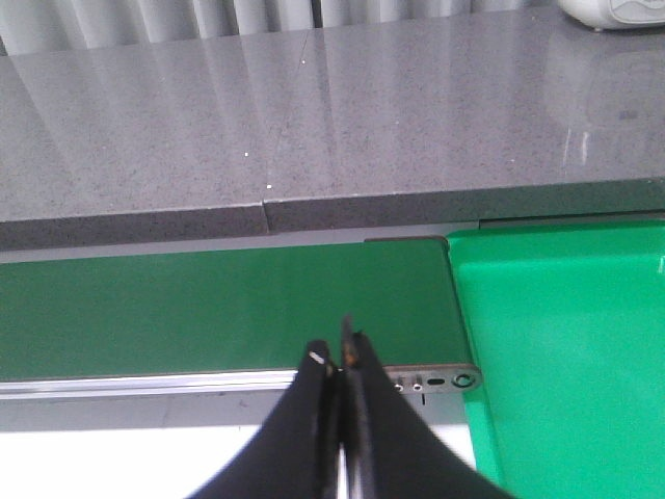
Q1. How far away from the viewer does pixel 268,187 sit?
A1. Estimated at 55.3 cm.

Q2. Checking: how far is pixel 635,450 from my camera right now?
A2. Estimated at 38.0 cm.

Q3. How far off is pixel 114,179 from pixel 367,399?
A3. About 58.3 cm apart.

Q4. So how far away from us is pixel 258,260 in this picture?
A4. Pixel 258,260 sits about 48.9 cm away.

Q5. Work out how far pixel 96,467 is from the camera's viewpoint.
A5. Estimated at 41.4 cm.

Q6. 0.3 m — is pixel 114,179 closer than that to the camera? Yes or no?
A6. no

